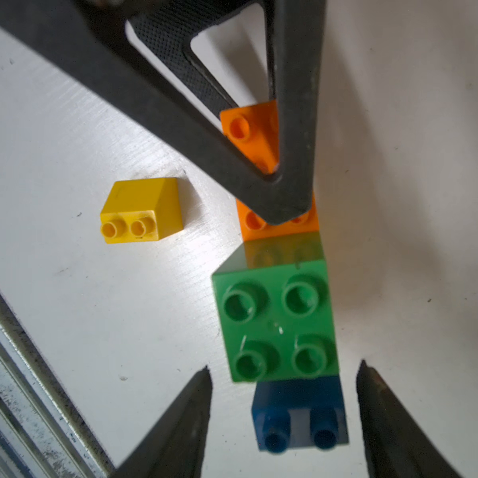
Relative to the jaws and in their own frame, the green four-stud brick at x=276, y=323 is 0.1 cm left, 3.2 cm up and 0.3 cm back.
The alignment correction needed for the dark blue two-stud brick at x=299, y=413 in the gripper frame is 0.7 cm right and 0.2 cm down.
